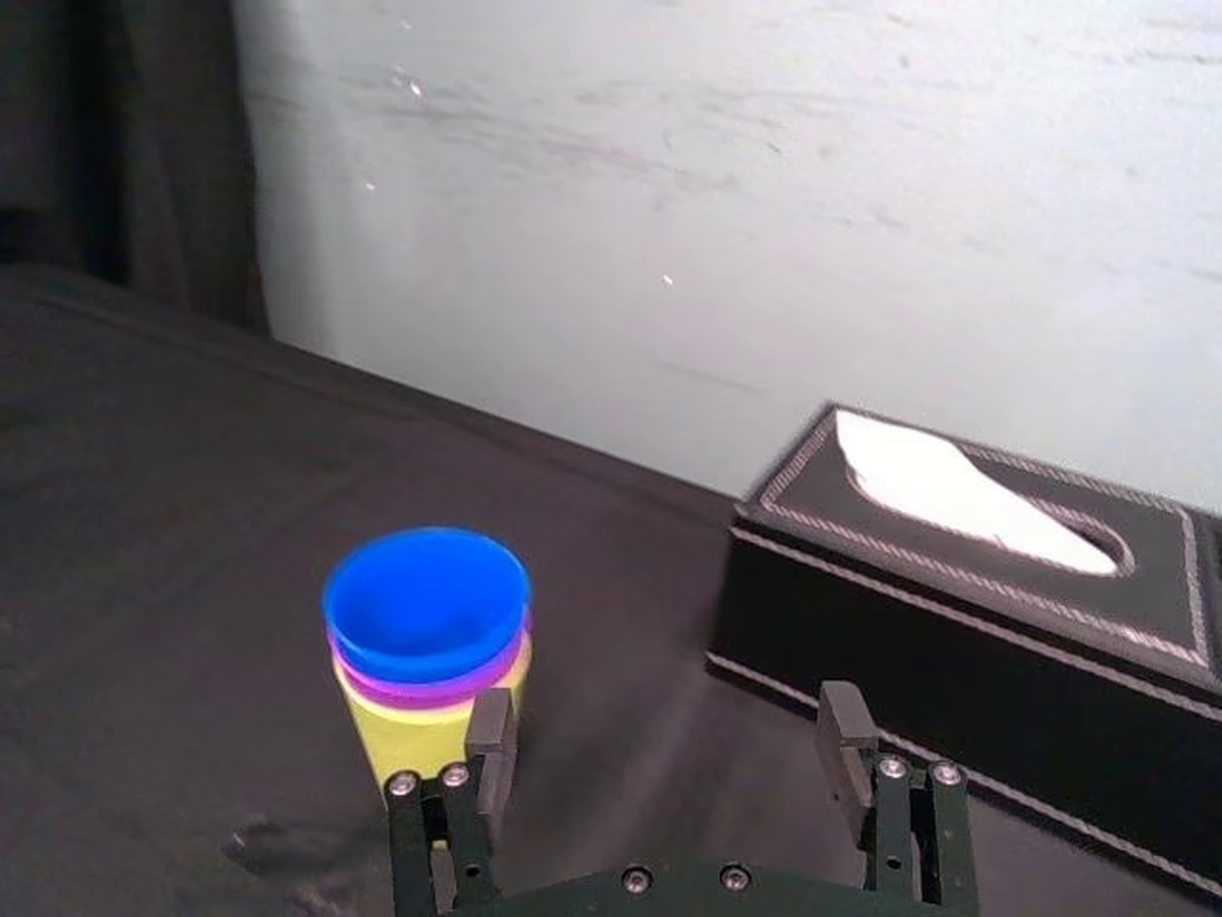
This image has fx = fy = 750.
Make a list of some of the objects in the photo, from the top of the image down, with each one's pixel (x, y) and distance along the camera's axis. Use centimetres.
black curtain: [126, 155], 80.8 cm
white tissue: [923, 476], 31.8 cm
stacked plastic cup: [421, 623], 27.6 cm
black tissue box: [1089, 703], 26.4 cm

